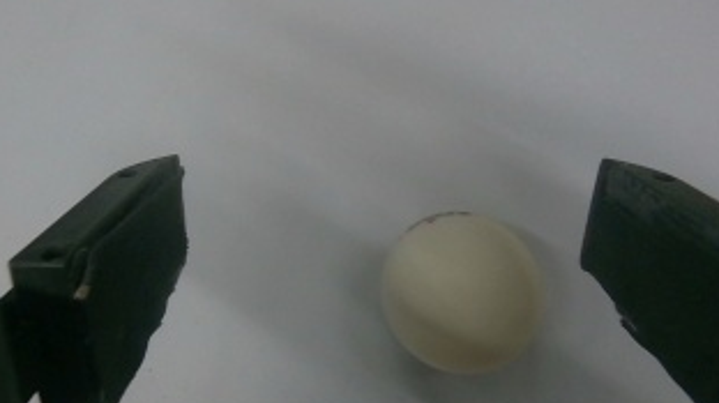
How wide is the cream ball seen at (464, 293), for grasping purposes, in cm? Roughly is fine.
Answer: I'd say 4 centimeters.
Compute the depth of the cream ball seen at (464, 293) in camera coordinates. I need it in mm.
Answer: The camera is 114 millimeters from the cream ball seen at (464, 293).
